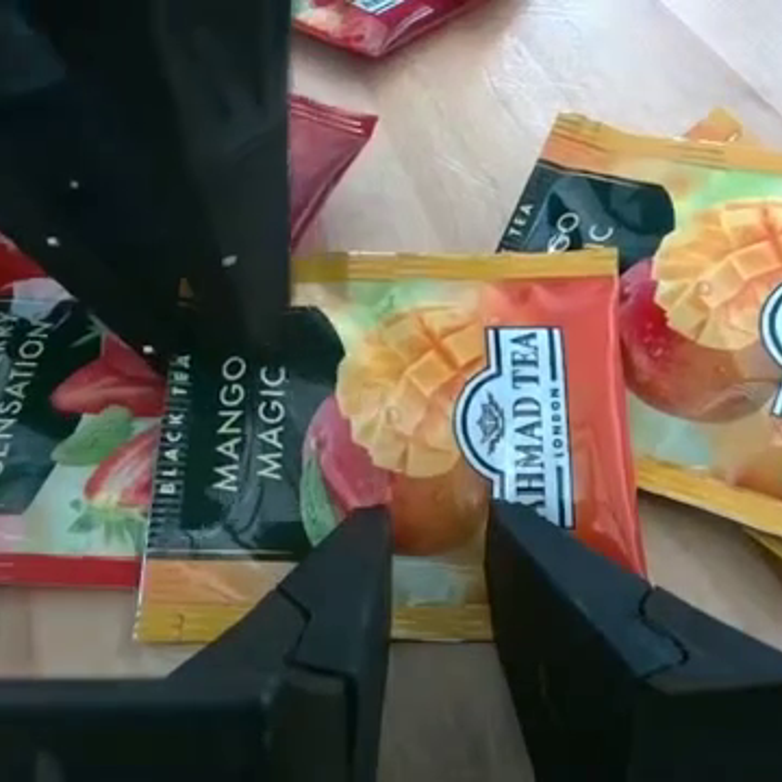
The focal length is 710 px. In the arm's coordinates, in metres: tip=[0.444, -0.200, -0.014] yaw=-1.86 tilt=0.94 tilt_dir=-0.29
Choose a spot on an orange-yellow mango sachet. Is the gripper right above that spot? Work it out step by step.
Orange-yellow mango sachet: pixel (405, 435)
Spot straight below the gripper: (431, 521)
Gap right in the image ≈ -0.004 m
Gap up in the image ≈ 0.008 m
Image right, in the arm's axes = (cos(yaw), sin(yaw)) = (cos(-1.86), sin(-1.86)) = (-0.285, -0.958)
Image up, in the arm's axes = (-sin(yaw), cos(yaw)) = (0.958, -0.285)
Move = gap right × image right + gap up × image up = -0.004 × (-0.285, -0.958) + 0.008 × (0.958, -0.285) = (0.009, 0.002) m
New position = tip + move = (0.444, -0.200) + (0.009, 0.002) = (0.453, -0.198) m
Distance to move = √(0.009² + 0.002²) = 0.009 m
Lined up (within 0.02 m)? 0.009 < 0.02, so yes
